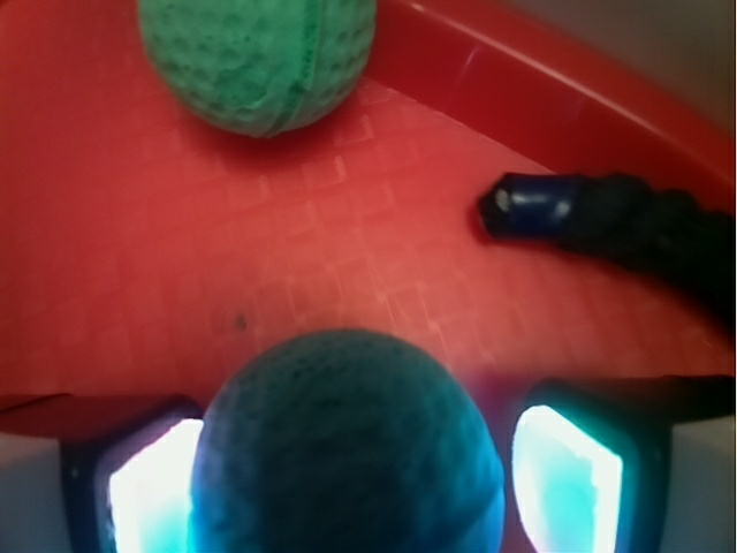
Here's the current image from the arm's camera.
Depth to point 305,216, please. 78mm
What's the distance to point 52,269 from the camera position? 76mm
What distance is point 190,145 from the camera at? 80mm
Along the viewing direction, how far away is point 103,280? 75mm
